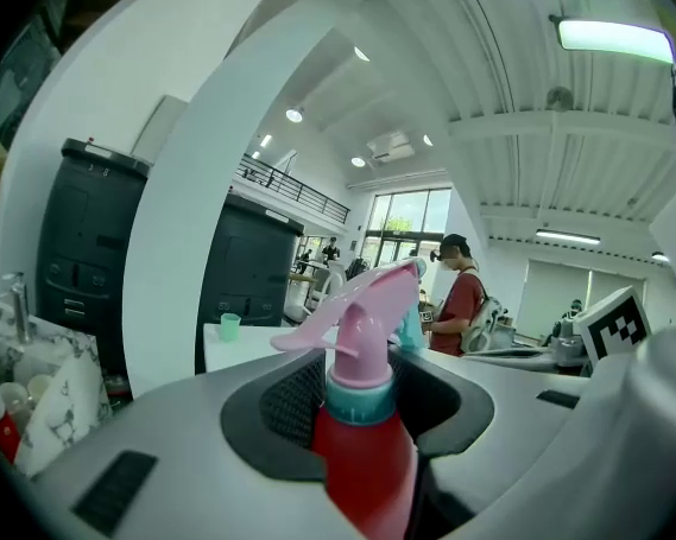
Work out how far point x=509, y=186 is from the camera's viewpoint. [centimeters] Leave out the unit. 183.0
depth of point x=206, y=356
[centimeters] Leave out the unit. 47.0
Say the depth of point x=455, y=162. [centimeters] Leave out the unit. 168.6
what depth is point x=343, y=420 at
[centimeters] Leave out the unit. 7.2
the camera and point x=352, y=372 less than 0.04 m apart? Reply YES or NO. NO
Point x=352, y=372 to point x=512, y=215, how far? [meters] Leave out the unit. 3.838
